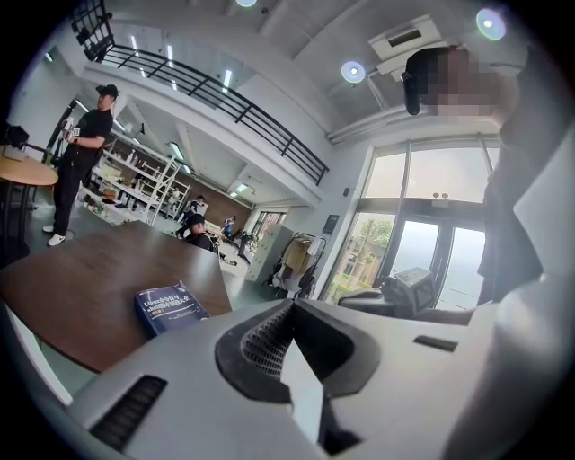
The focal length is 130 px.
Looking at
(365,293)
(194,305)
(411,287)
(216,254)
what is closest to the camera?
(411,287)

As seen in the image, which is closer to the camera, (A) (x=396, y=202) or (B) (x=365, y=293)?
(B) (x=365, y=293)

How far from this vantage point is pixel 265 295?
9.404 feet

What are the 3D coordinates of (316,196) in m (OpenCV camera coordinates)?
(0.707, -0.925, 3.448)

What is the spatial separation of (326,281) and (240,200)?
5032 mm

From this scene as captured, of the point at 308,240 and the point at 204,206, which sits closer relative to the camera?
the point at 308,240

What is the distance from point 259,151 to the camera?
2526 millimetres

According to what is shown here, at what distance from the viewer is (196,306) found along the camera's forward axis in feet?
1.24

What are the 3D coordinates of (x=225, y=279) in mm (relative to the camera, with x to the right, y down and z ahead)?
(-1445, 1082, 2783)

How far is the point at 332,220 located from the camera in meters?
2.90

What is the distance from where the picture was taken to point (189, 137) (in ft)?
8.86

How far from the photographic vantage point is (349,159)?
3.25 metres

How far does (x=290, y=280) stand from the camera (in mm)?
3014

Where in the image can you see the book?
(169, 305)

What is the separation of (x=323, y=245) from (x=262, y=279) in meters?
1.93

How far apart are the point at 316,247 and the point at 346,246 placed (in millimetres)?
666

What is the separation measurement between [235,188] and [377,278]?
5.07 meters

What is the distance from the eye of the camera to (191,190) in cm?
523.1
